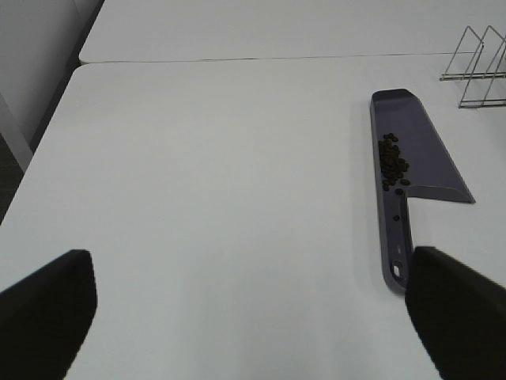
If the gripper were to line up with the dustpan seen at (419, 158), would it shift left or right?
Right for the dustpan seen at (419, 158).
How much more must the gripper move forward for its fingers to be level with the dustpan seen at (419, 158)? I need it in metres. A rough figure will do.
The dustpan seen at (419, 158) is 0.36 m ahead.
